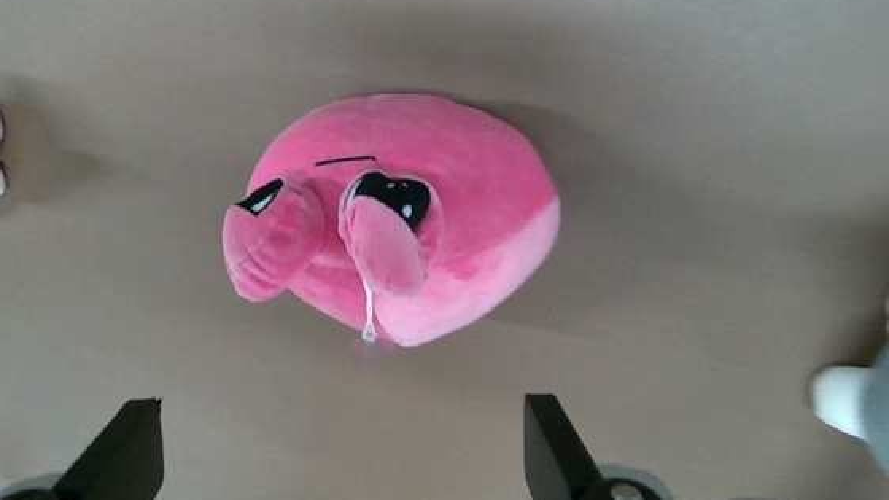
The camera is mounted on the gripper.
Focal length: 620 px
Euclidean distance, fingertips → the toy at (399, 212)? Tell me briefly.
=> From the end effector fingertips to the toy at (399, 212) it is 10.9 cm.
